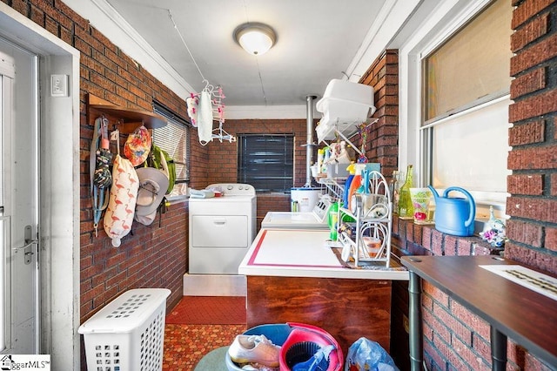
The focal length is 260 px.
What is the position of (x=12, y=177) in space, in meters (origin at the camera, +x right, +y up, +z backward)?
(-1.32, 0.04, -1.29)

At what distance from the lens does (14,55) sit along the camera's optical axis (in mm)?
1284

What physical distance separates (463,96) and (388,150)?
0.55 metres

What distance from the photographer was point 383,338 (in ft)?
4.25

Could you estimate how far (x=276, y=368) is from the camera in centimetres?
113

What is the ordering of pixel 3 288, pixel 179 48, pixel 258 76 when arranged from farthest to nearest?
1. pixel 258 76
2. pixel 179 48
3. pixel 3 288

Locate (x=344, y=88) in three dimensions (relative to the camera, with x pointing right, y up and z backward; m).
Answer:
(0.47, 0.69, -1.86)

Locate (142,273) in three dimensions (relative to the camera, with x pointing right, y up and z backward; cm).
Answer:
(-114, -74, -218)

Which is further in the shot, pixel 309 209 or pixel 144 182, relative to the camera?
pixel 309 209

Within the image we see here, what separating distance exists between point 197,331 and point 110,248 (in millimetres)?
1118

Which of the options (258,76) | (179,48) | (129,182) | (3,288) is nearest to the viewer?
(3,288)

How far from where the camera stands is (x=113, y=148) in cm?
177

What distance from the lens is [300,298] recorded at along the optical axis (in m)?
1.31

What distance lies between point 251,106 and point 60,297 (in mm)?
3094

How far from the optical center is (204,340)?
218 cm

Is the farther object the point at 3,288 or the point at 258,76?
the point at 258,76

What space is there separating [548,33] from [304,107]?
3.17 metres

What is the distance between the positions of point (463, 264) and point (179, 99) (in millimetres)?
3025

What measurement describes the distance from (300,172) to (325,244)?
212 centimetres

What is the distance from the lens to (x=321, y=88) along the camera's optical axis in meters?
3.11

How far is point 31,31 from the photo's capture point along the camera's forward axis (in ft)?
3.98

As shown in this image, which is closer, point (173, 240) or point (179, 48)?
point (179, 48)

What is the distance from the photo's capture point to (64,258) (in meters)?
1.43
